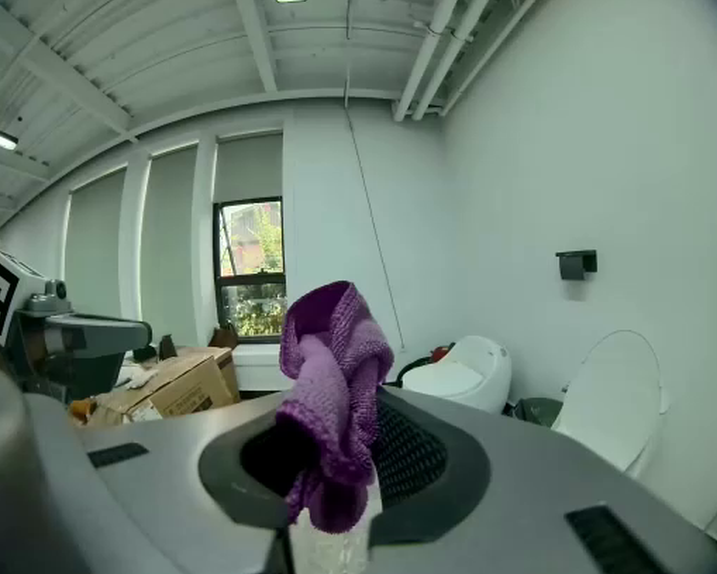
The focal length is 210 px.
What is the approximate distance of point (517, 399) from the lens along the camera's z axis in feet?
3.87

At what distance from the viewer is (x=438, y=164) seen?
1.79m

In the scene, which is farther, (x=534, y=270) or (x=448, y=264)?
(x=448, y=264)

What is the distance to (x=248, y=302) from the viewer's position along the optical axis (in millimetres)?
1935

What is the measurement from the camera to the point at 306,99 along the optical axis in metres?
1.60

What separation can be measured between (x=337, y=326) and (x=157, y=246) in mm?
2464

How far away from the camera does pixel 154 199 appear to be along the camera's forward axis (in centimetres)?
153.4

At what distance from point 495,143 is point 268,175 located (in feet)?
6.21

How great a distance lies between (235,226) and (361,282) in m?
1.35

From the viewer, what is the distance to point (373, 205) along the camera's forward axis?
1724 millimetres

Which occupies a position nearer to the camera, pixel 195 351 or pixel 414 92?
pixel 195 351

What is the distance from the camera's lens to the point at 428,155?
1.77m

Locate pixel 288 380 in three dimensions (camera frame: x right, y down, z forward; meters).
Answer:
(-0.591, 0.797, 1.679)

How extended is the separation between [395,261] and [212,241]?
1709mm

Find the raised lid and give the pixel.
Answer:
(612,404)

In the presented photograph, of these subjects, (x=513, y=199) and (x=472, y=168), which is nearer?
(x=513, y=199)

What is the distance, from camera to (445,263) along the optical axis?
5.994 ft

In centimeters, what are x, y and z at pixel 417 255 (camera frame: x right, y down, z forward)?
(50.9, -26.4, 179.0)
